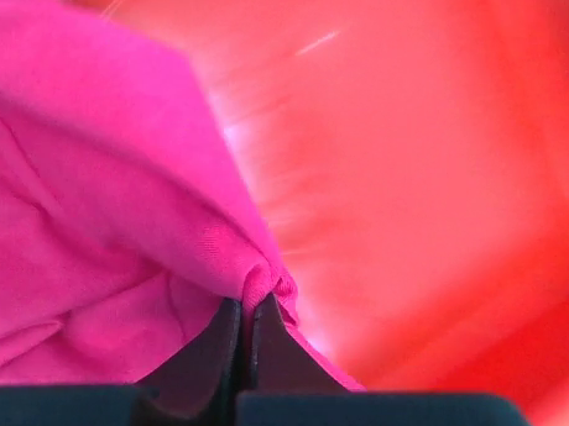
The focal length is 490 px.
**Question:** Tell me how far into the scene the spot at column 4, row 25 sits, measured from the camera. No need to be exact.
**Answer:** roughly 16 cm

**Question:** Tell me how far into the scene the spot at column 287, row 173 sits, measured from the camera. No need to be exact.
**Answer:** roughly 26 cm

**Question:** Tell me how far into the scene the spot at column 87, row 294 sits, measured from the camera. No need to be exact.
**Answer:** roughly 18 cm

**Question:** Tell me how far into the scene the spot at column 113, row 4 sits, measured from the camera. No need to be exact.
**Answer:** roughly 23 cm

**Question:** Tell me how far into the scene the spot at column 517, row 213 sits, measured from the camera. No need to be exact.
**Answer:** roughly 31 cm

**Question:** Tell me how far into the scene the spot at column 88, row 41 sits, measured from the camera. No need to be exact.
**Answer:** roughly 17 cm

